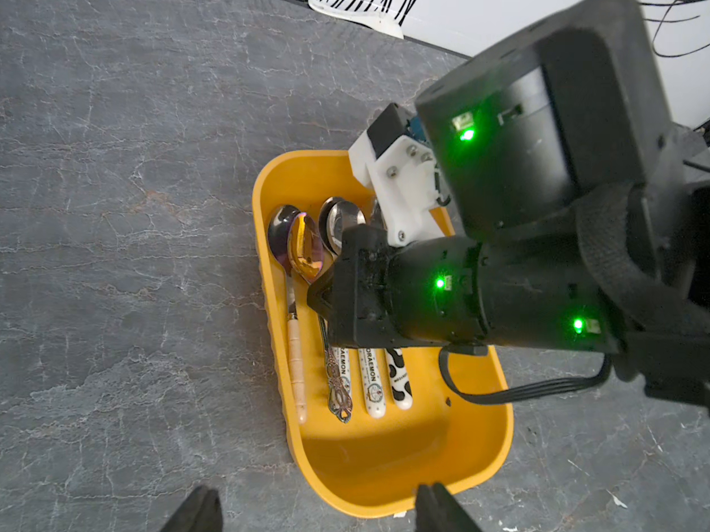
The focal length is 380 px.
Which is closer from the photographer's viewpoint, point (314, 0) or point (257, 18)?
point (257, 18)

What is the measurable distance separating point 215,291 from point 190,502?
0.23 metres

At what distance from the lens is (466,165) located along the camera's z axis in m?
0.14

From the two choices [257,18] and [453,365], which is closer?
[453,365]

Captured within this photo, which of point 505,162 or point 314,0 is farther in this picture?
point 314,0

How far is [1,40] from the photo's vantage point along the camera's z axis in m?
0.31

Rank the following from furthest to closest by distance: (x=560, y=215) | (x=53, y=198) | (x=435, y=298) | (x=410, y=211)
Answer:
1. (x=53, y=198)
2. (x=410, y=211)
3. (x=435, y=298)
4. (x=560, y=215)

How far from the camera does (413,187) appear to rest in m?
0.25

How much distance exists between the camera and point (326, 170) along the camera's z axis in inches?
12.75

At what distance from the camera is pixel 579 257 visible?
0.507ft

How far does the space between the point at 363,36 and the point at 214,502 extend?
0.53 m

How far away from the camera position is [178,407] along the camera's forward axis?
255 millimetres

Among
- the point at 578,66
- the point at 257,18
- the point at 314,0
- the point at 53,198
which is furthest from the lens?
the point at 314,0

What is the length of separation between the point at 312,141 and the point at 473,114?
28.7cm

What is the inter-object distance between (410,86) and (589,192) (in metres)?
0.40

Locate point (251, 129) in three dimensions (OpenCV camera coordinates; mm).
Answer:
(-105, -127, 375)

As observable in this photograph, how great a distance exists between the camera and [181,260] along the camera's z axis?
0.30 m

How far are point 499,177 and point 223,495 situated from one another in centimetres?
24.7

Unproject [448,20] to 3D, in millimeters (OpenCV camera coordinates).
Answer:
(127, -319, 560)

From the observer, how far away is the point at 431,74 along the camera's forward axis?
1.705ft

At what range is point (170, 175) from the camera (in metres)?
0.32

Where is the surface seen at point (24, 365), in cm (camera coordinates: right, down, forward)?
(-22.1, 6.2, 22.9)
